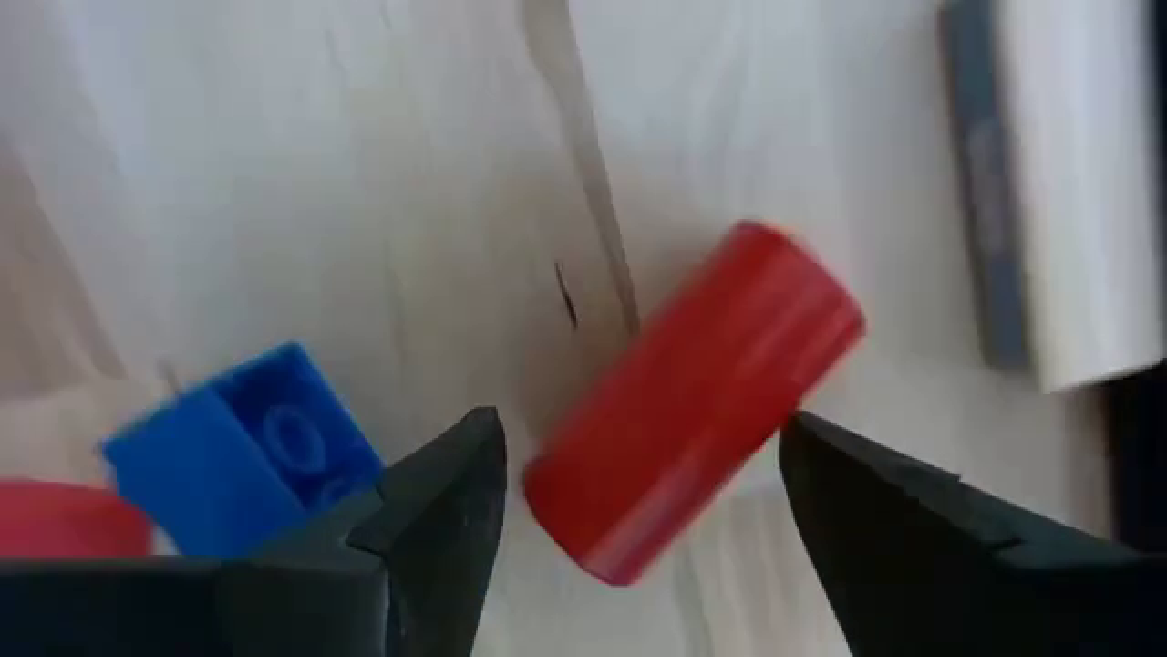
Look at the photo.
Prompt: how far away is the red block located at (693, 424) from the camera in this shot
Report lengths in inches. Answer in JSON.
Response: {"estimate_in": 3.7}

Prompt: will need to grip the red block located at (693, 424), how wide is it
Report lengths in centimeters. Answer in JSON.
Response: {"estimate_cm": 2.7}

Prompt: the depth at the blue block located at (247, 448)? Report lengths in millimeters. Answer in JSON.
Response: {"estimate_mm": 88}

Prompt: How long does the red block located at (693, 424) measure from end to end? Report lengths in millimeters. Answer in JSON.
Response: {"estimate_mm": 62}

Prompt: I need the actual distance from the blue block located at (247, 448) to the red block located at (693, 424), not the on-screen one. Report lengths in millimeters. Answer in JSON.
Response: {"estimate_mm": 68}

